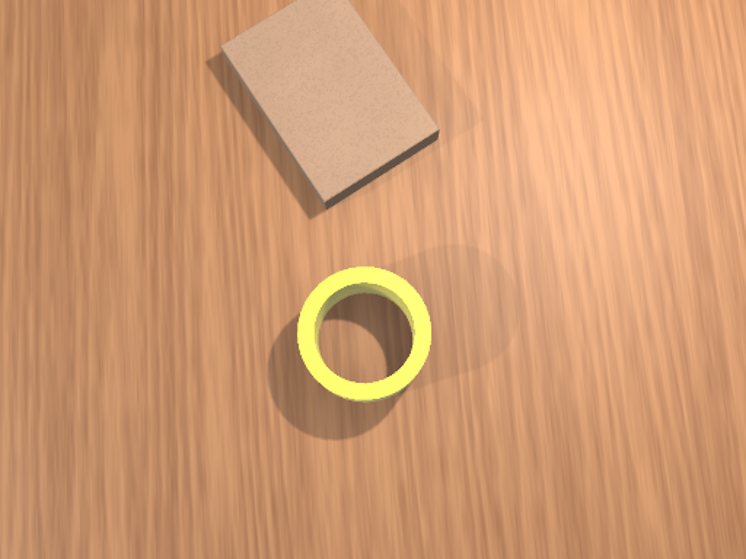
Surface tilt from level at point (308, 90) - 0 degrees
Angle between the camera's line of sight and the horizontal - 80 degrees
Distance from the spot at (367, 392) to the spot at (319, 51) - 283 millimetres
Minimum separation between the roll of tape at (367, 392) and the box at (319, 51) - 62 millimetres
